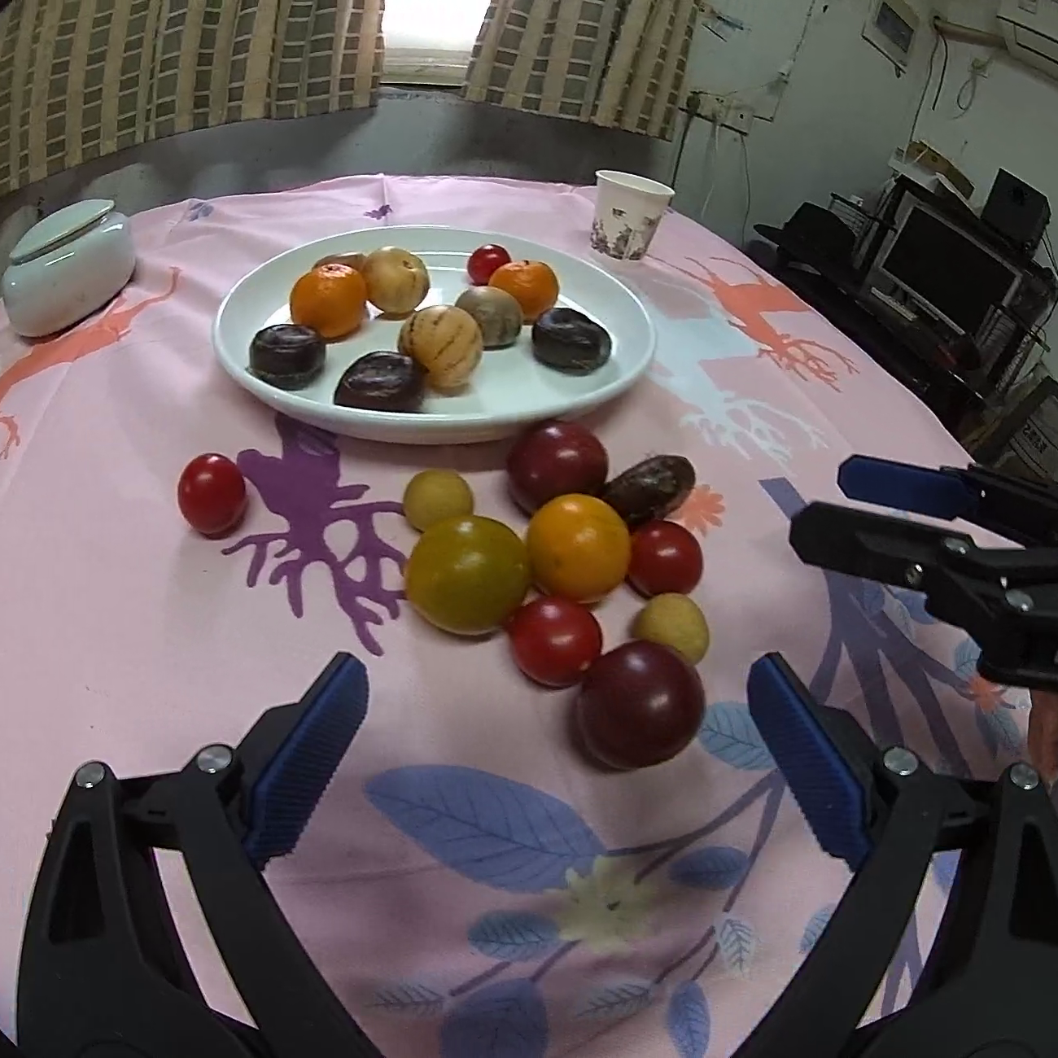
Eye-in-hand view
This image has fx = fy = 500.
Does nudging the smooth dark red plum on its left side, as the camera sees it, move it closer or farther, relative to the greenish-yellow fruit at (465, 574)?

Farther

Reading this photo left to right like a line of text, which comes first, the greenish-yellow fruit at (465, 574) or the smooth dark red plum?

The greenish-yellow fruit

